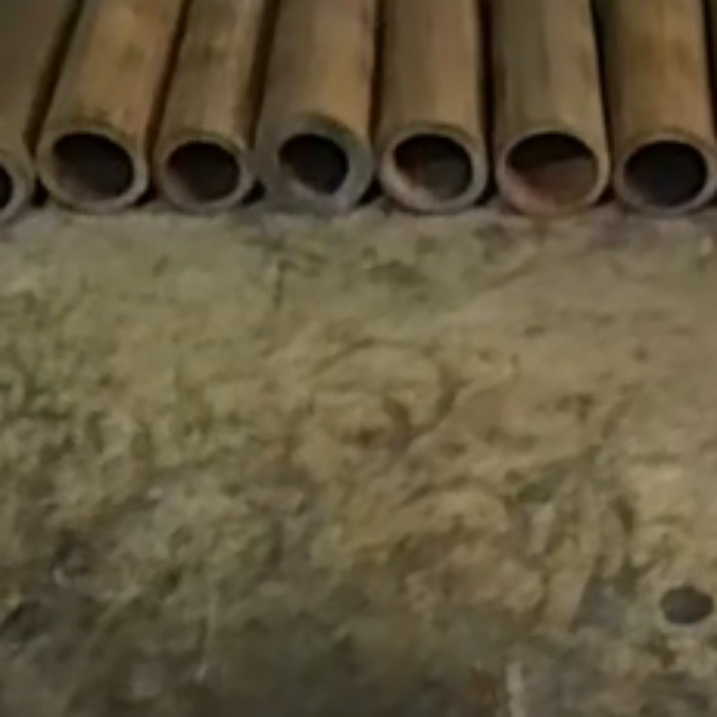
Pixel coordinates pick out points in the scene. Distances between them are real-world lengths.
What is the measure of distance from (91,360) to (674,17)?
0.36 meters

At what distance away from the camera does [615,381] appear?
781 millimetres

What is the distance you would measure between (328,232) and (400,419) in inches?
5.71

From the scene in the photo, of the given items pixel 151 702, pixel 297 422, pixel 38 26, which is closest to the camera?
pixel 151 702

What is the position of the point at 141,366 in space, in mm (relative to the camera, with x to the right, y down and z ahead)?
(-98, 4, 801)

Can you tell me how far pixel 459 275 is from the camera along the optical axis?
2.775 feet

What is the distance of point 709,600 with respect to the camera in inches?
26.78

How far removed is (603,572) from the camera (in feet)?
2.27

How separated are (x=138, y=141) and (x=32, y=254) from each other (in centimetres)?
7.7

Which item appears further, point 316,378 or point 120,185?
point 120,185

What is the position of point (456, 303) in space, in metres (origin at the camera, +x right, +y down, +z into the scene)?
(0.046, -0.025, 0.829)

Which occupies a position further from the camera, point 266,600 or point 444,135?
point 444,135

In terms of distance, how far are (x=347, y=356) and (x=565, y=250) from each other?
0.13 meters

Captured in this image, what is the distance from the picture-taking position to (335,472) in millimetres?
745

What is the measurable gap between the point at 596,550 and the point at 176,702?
178 mm

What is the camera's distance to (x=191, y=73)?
35.69 inches

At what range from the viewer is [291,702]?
0.66 metres

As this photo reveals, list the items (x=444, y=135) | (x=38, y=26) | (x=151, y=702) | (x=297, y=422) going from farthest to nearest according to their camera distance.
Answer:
1. (x=38, y=26)
2. (x=444, y=135)
3. (x=297, y=422)
4. (x=151, y=702)

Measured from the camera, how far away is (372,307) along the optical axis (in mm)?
826

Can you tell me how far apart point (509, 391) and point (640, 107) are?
0.579ft

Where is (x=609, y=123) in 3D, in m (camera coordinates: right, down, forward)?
(0.123, -0.115, 0.874)

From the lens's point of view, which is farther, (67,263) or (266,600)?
(67,263)

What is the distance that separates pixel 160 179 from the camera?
0.88m
